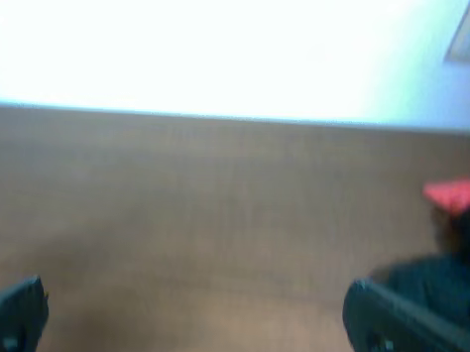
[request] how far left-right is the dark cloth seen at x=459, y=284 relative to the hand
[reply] 0.267 metres right.
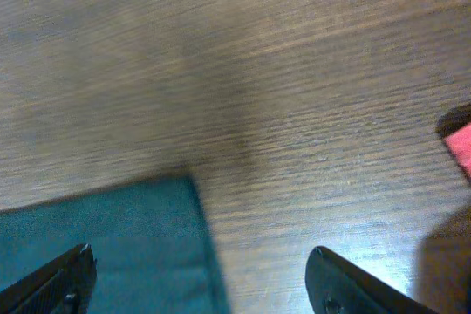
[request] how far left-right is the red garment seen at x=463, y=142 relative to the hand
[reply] 0.109 metres right.
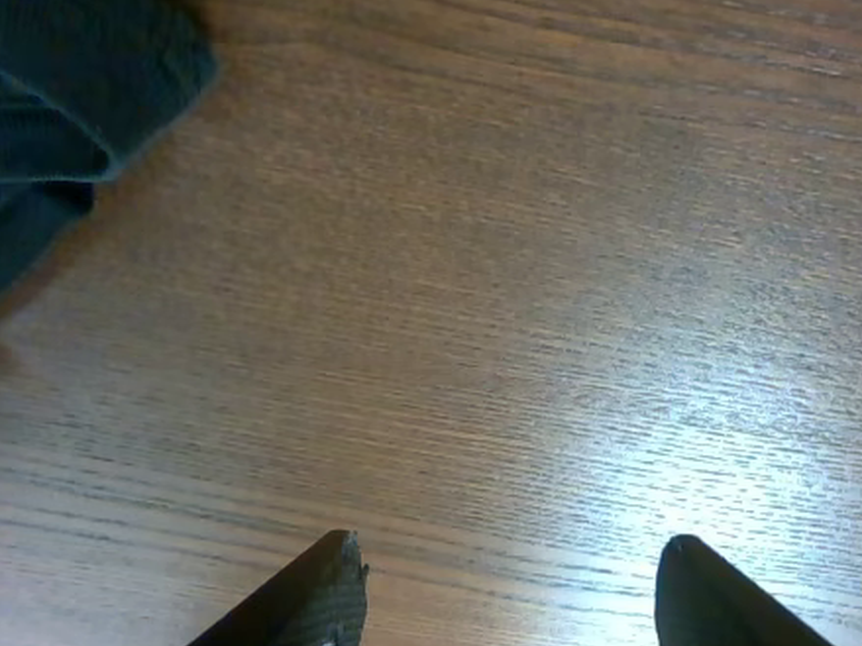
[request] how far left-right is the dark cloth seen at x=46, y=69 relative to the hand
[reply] 0.104 metres left.
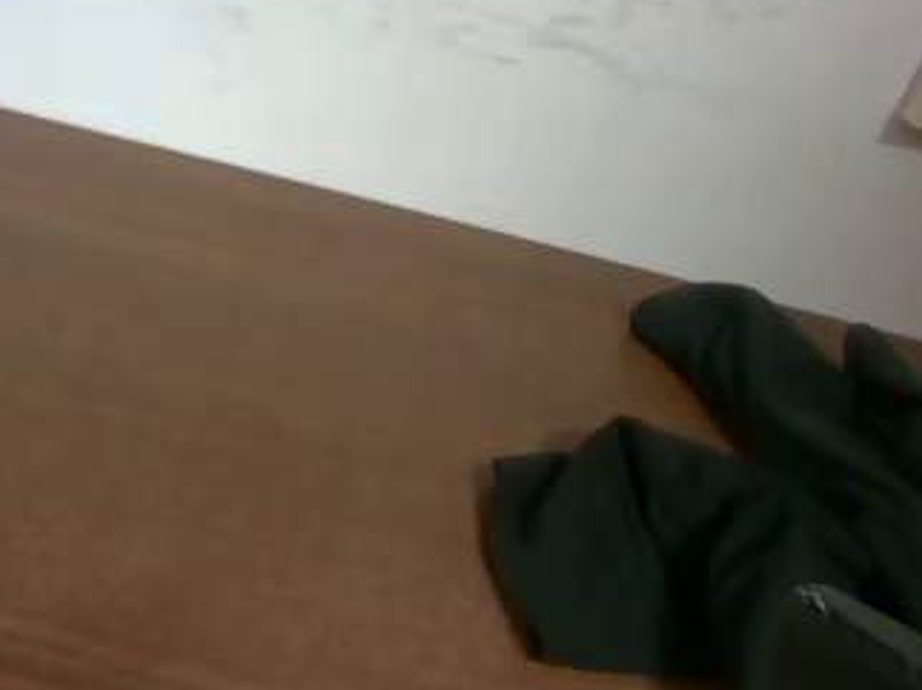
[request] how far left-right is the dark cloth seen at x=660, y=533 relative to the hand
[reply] 0.125 metres right.
